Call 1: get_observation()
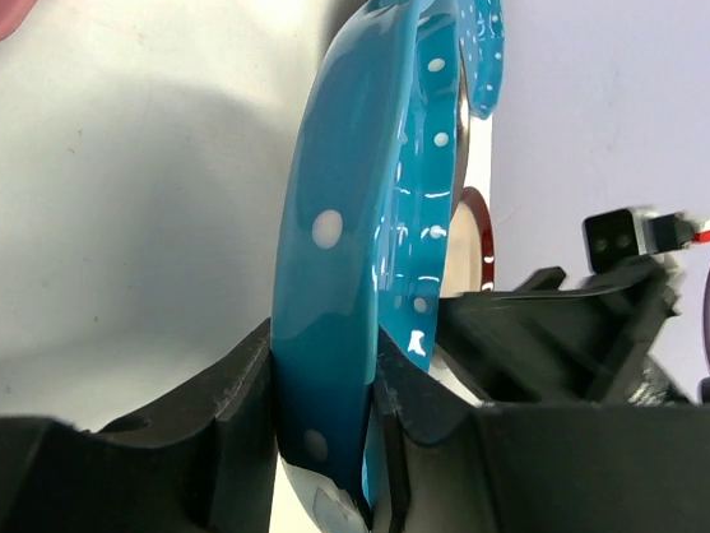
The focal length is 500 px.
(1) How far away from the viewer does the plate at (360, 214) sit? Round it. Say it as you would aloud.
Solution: Four inches.
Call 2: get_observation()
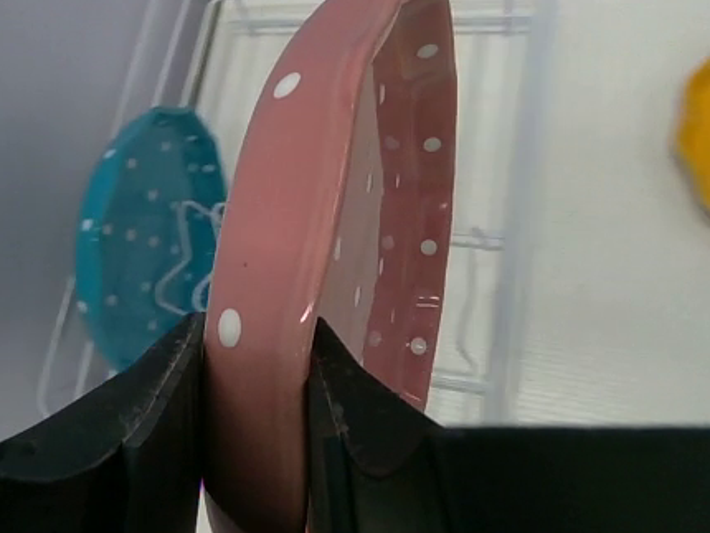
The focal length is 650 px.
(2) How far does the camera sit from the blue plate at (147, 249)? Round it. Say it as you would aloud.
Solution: Seventeen inches.
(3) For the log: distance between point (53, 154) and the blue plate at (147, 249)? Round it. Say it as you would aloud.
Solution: Five inches.
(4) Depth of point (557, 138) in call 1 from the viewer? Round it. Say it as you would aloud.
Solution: Twenty-eight inches.
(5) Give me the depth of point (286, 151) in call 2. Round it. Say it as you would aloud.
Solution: Five inches.
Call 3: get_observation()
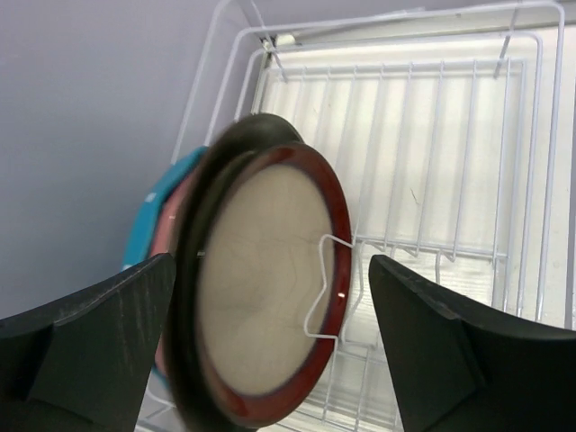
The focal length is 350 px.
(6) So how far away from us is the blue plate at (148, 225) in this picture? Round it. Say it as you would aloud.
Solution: Eight inches.
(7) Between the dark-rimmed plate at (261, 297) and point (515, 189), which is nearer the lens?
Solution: The dark-rimmed plate at (261, 297).
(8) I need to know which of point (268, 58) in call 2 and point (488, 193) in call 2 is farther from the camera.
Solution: Point (268, 58) in call 2.
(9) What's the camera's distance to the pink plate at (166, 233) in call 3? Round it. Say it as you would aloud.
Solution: Eight inches.
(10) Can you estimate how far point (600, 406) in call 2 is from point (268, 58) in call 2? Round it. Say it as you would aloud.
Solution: Sixteen inches.
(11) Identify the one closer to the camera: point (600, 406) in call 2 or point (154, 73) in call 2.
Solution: Point (600, 406) in call 2.
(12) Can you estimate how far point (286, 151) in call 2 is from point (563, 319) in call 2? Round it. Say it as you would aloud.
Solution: Sixteen inches.
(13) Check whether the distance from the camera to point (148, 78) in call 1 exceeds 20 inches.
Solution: Nope.
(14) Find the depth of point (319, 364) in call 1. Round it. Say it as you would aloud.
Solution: Four inches.
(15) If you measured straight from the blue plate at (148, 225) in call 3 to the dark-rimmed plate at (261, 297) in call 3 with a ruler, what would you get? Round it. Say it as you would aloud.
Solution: Four inches.
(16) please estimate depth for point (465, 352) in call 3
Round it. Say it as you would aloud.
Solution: Three inches.
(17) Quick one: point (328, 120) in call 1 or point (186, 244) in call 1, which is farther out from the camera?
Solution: Point (186, 244) in call 1.
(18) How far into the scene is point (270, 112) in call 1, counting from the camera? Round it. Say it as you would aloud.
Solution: Eleven inches.
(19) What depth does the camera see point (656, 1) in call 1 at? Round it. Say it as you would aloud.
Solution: Twenty-six inches.
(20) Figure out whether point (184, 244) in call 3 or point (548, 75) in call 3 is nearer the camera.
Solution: Point (184, 244) in call 3.
